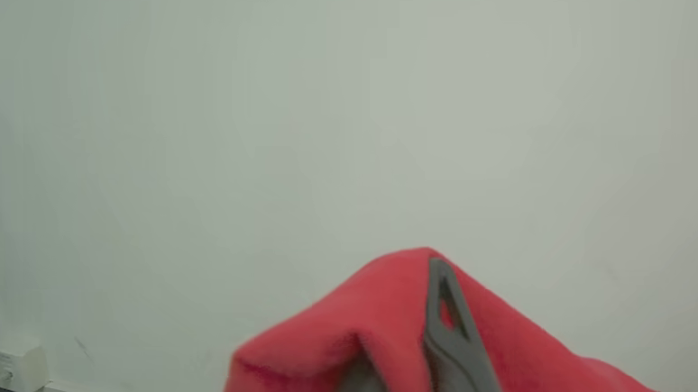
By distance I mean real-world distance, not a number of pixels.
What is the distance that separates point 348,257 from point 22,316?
70.9cm

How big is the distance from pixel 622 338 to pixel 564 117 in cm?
30.7

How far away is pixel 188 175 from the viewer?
726 mm

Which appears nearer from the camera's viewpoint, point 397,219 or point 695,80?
point 695,80

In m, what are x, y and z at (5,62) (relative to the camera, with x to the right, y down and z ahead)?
(-0.548, -0.212, 0.810)

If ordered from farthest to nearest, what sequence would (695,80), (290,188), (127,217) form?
1. (127,217)
2. (290,188)
3. (695,80)

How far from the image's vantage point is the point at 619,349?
0.53 meters

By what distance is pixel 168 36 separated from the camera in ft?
2.27

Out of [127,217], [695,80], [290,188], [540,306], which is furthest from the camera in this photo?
[127,217]

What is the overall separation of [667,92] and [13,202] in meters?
1.05

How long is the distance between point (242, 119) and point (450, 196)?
12.49 inches

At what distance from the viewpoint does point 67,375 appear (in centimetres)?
92.7

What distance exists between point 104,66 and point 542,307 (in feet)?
2.42

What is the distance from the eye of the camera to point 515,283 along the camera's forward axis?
56.7 cm

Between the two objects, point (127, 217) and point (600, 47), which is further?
point (127, 217)

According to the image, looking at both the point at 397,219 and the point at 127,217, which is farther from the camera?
the point at 127,217

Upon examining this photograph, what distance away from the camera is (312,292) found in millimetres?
687

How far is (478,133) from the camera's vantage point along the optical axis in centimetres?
55.5

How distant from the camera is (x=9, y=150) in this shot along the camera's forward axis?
33.51 inches

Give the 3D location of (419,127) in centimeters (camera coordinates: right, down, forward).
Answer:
(9.2, -8.9, 58.2)

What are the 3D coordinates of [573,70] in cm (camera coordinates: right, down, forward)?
(26.3, -15.0, 50.1)

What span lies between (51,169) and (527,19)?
2.580 ft

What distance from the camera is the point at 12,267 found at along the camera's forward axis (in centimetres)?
91.5
